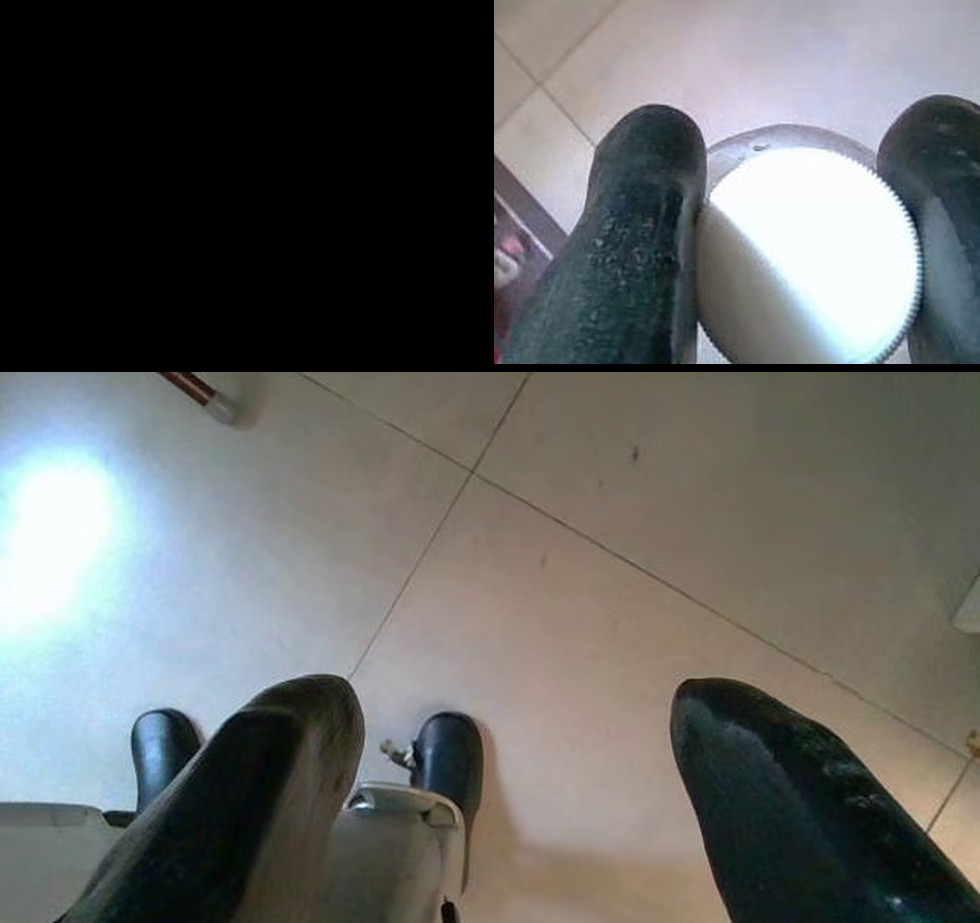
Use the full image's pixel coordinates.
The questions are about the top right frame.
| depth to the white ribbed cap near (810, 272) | 8.0 cm |
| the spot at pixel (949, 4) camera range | 65.8 cm |
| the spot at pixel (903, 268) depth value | 7.8 cm |
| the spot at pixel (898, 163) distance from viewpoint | 8.3 cm |
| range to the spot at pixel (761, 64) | 70.4 cm |
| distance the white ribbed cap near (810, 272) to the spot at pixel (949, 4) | 63.9 cm |
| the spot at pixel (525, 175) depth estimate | 76.3 cm |
